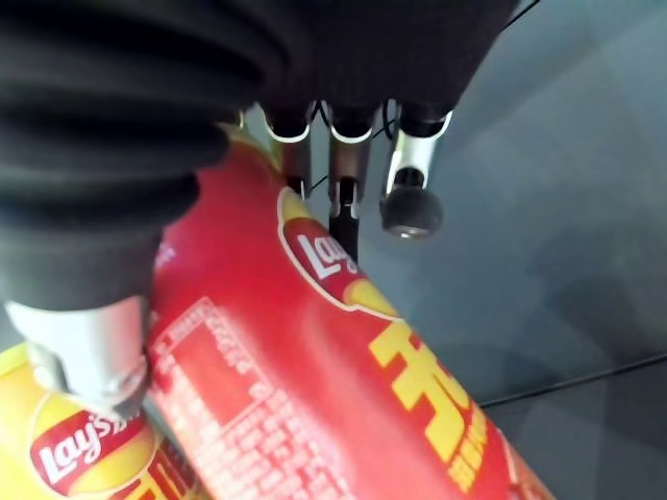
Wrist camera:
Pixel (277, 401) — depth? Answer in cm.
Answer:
Roughly 7.8 cm.
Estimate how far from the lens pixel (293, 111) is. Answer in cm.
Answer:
I'd estimate 10.5 cm.
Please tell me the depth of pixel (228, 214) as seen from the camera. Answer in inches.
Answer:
Close to 3.6 in.
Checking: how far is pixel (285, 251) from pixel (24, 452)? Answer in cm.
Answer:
Around 12.4 cm.
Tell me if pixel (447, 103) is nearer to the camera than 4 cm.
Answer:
nope
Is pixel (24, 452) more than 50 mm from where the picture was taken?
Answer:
yep
